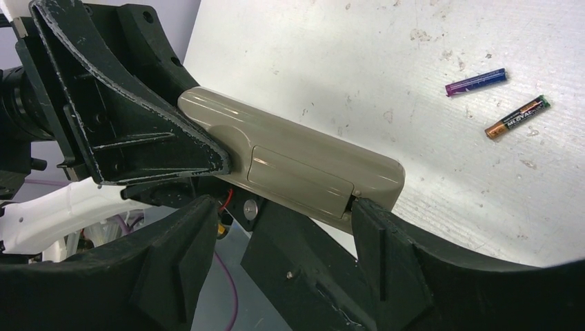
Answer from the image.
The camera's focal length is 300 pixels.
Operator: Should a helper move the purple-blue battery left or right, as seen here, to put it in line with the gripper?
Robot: Left.
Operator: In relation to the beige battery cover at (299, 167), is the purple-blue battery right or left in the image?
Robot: Right.
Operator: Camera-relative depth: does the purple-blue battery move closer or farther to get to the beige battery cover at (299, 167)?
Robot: Closer.
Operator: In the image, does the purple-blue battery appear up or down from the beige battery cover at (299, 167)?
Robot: Up.
